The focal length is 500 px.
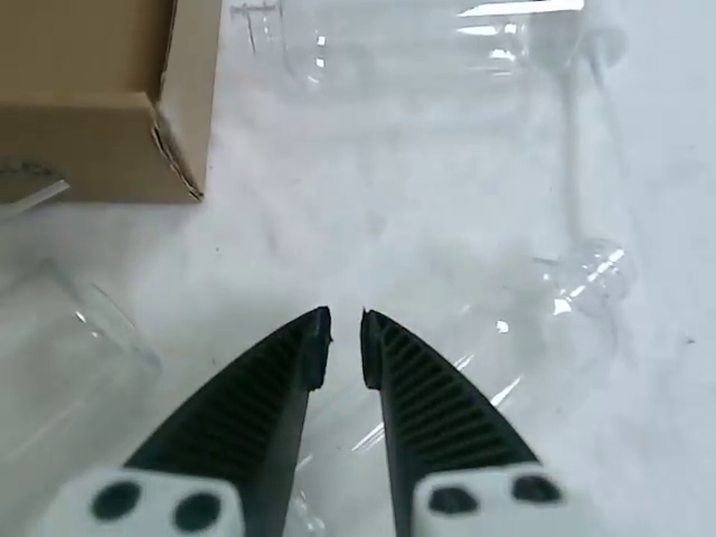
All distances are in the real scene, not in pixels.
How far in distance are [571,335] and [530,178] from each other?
0.235 ft

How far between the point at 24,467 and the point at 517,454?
0.539 ft

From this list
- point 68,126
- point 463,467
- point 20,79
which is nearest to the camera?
point 463,467

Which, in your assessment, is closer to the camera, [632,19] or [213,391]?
[213,391]

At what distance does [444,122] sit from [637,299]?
11.3 cm

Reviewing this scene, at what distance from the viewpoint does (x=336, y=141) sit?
223 millimetres

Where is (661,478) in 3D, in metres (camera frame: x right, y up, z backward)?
(0.109, -0.077, -0.187)

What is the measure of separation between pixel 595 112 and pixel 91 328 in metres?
0.24

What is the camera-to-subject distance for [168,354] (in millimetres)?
186

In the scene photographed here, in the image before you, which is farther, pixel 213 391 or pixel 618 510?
pixel 618 510

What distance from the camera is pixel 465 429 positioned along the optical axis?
9.7 centimetres

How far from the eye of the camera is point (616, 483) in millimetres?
185

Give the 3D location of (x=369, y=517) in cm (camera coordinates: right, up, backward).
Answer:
(0.1, -8.7, -17.7)

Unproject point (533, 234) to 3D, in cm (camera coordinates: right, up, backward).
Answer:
(7.1, 1.5, -21.8)

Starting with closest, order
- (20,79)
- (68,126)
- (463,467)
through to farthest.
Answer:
(463,467)
(68,126)
(20,79)

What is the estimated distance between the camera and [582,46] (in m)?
0.25

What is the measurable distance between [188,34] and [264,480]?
15.2 cm

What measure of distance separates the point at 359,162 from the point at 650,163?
136mm

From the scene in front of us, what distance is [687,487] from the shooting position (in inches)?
7.36

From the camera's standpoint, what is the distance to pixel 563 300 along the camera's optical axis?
20.9 centimetres

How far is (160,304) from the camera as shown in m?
0.19

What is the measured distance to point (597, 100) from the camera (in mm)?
245

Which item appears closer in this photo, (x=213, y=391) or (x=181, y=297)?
(x=213, y=391)
